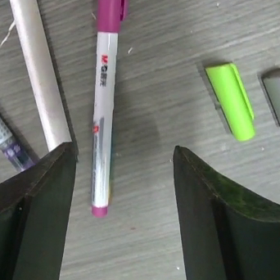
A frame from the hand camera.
How far off is the pen at x=104, y=122 from the green cap at x=232, y=101?
[a] 6.4 centimetres
[b] 55.9 centimetres
[c] 27.1 centimetres
[d] 13.2 centimetres
=> [a]
From end to end, how long is the green cap at x=232, y=101?
[a] 7.1 centimetres
[b] 4.1 centimetres
=> [b]
